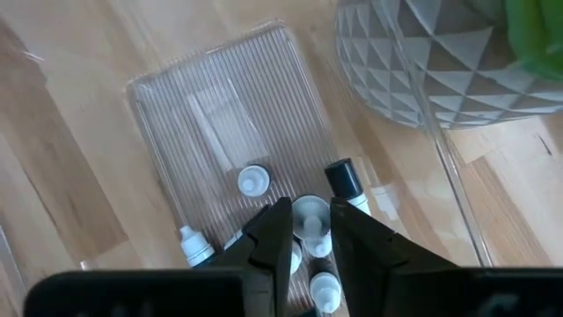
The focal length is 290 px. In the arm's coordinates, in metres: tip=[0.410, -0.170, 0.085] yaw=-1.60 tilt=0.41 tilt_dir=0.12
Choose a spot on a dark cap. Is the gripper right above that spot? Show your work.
Dark cap: at (341, 176)
Where the gripper would land: (309, 191)
Error right in the picture ≈ 0.020 m
Error up in the picture ≈ 0.012 m
Picture right, in the arm's axes = (cos(yaw), sin(yaw)) = (cos(-1.60), sin(-1.60)) = (-0.029, -1.000)
Picture up, in the arm's axes = (-sin(yaw), cos(yaw)) = (1.000, -0.029)
Move = error right · picture right + error up · picture up = 0.020 · (-0.029, -1.000) + 0.012 · (1.000, -0.029) = (0.011, -0.020) m
New position = tip + move = (0.410, -0.170) + (0.011, -0.020) = (0.421, -0.190) m
Distance to move = √(0.011² + (-0.020)²) = 0.023 m
Lined up (within 0.02 m)? 0.023 ≥ 0.02, so no
